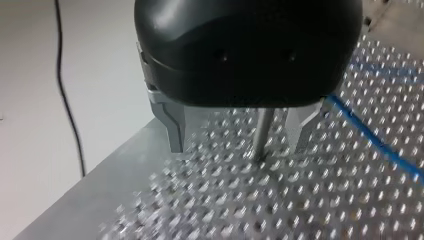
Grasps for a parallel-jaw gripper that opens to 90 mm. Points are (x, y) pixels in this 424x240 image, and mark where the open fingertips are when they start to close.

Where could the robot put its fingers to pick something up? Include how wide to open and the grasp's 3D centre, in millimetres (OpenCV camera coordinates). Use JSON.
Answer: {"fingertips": [[49, 56], [72, 52]], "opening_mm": 29, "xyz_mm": [-197, -96, 389]}

